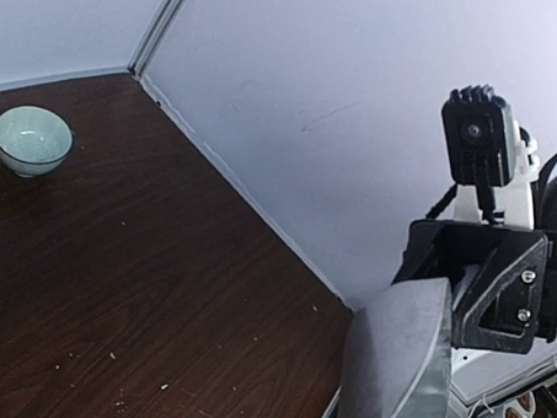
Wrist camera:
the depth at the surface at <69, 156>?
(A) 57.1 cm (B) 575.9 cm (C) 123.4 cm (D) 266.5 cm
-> (A) 57.1 cm
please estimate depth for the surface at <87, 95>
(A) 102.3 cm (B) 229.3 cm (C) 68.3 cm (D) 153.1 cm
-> (C) 68.3 cm
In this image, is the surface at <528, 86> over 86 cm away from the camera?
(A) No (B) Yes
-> (A) No
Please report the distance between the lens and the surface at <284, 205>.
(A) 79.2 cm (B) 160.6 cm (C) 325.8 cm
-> (A) 79.2 cm
